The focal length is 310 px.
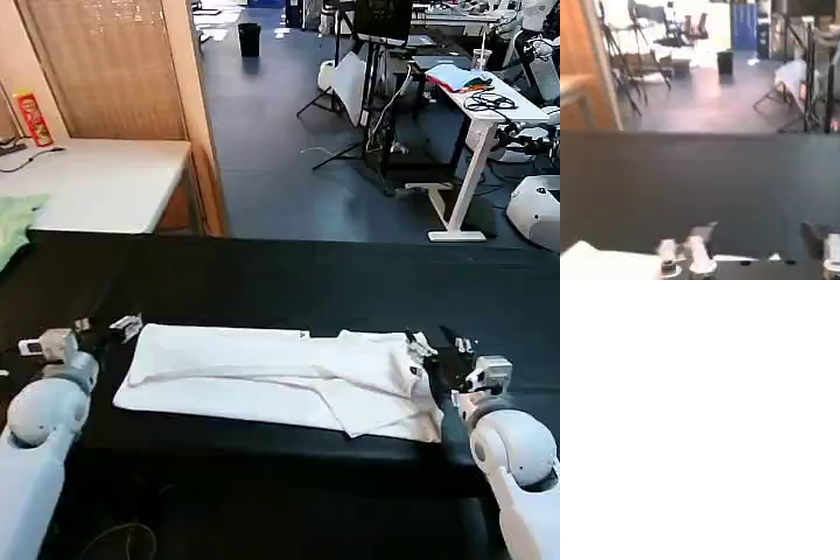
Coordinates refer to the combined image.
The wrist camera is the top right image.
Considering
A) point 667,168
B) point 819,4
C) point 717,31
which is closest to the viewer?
point 667,168

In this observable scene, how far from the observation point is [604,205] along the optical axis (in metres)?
0.383

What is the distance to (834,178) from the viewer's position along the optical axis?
375 mm

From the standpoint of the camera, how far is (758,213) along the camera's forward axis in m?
0.326

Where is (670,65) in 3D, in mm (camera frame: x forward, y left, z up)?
(5593, 487, 1296)

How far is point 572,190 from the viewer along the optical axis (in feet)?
1.393

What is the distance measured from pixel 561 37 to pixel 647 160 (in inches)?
47.53

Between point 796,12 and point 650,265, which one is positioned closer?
point 650,265

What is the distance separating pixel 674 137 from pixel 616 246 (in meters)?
0.272

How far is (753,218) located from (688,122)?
2.912 m

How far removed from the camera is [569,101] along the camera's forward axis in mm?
1146

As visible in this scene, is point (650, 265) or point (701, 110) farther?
point (701, 110)

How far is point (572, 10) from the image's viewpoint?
1.417 metres

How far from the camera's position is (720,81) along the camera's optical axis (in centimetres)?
481.5

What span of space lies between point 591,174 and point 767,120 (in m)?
2.721

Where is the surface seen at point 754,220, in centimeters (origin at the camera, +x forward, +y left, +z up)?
(31.7, -5.8, -8.5)

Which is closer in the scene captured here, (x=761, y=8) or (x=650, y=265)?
(x=650, y=265)

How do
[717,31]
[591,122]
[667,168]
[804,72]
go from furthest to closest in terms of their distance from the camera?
[717,31], [804,72], [591,122], [667,168]

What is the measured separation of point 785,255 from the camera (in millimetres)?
266

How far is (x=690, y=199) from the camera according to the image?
36.9 centimetres

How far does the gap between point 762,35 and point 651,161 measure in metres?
6.945

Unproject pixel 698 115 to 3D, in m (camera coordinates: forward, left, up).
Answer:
(3.391, -0.002, 0.261)

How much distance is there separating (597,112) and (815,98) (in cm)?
166.8
